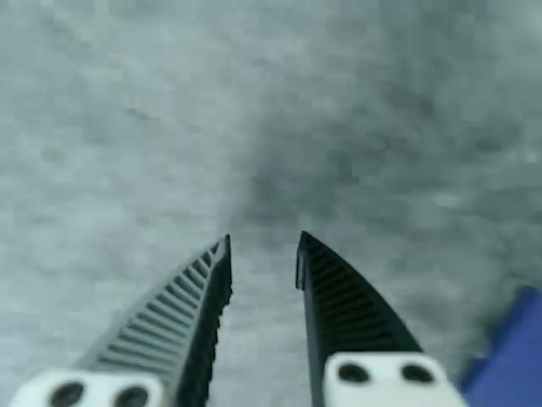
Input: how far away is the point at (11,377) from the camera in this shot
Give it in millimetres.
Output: 158 millimetres.
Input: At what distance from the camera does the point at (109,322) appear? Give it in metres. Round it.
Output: 0.15 metres.
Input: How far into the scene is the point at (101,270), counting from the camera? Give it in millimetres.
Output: 141 millimetres.
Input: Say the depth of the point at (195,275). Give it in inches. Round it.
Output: 4 inches.
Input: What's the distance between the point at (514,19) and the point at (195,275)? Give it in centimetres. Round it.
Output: 12 centimetres.
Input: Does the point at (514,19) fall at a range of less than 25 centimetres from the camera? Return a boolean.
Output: True
